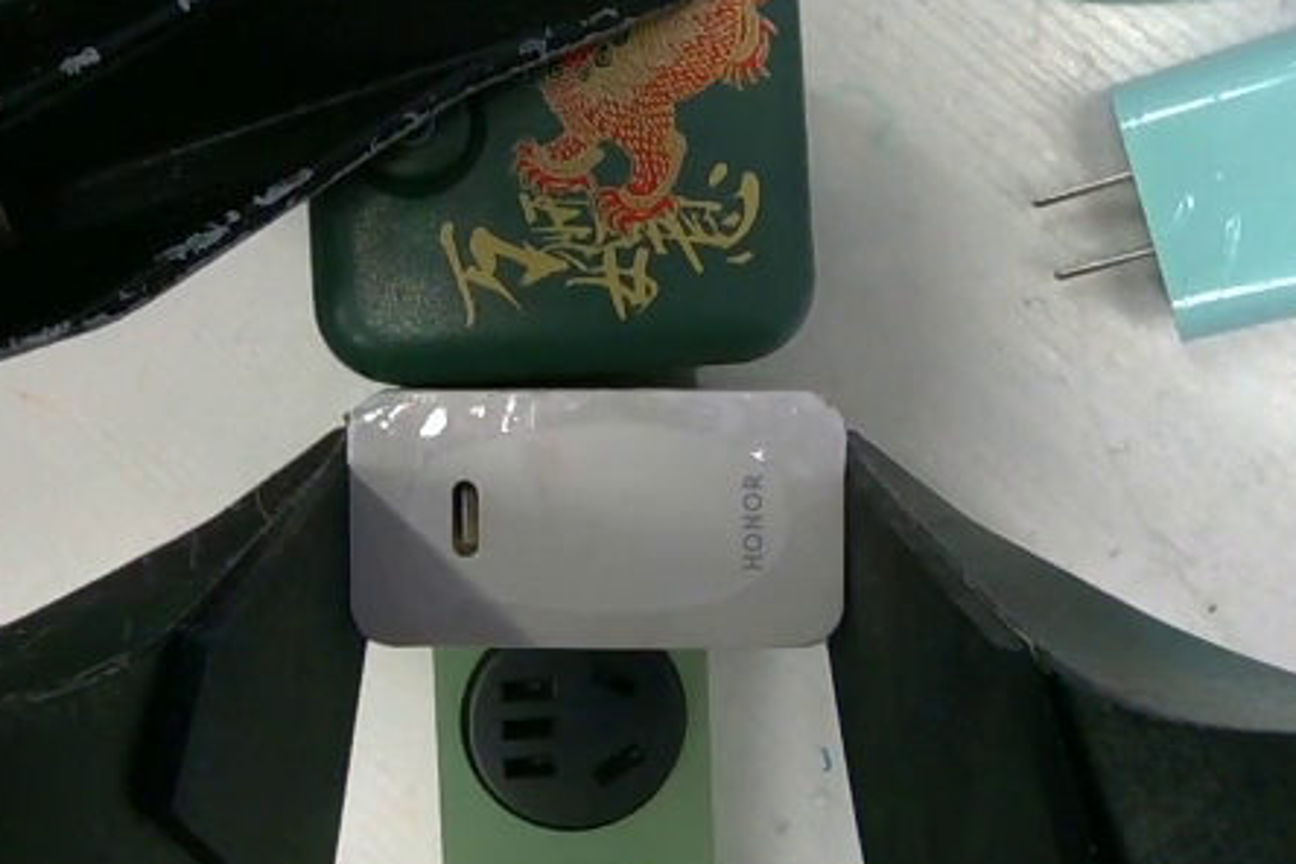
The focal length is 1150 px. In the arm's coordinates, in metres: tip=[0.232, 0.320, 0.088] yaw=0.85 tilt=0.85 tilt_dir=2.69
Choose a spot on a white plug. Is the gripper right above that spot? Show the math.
White plug: pixel (576, 518)
Spot straight below the gripper: (599, 456)
Offset right in the image: about 0.005 m
Offset up in the image: about -0.001 m
Image right, in the arm's axes = (cos(yaw), sin(yaw)) = (cos(0.85), sin(0.85)) = (0.660, 0.751)
Image up, in the arm's axes = (-sin(yaw), cos(yaw)) = (-0.751, 0.660)
Move = offset right * image right + offset up * image up = 0.005 * (0.660, 0.751) + (-0.001) * (-0.751, 0.660) = (0.004, 0.003) m
Goal = tip + move = (0.232, 0.320) + (0.004, 0.003) = (0.236, 0.323) m
Length of the move = sqrt(0.004^2 + 0.003^2) = 0.005 m
Lined up (within 0.02 m)? 0.005 < 0.02, so yes
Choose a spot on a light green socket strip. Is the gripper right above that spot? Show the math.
Light green socket strip: pixel (661, 847)
Spot straight below the gripper: (599, 456)
Offset right in the image: about 0.001 m
Offset up in the image: about -0.067 m
Image right, in the arm's axes = (cos(yaw), sin(yaw)) = (cos(0.85), sin(0.85)) = (0.660, 0.751)
Image up, in the arm's axes = (-sin(yaw), cos(yaw)) = (-0.751, 0.660)
Move = offset right * image right + offset up * image up = 0.001 * (0.660, 0.751) + (-0.067) * (-0.751, 0.660) = (0.051, -0.043) m
Goal = tip + move = (0.232, 0.320) + (0.051, -0.043) = (0.283, 0.277) m
Length of the move = sqrt(0.051^2 + (-0.043)^2) = 0.067 m
Lined up (within 0.02 m)? 0.067 >= 0.02, so no
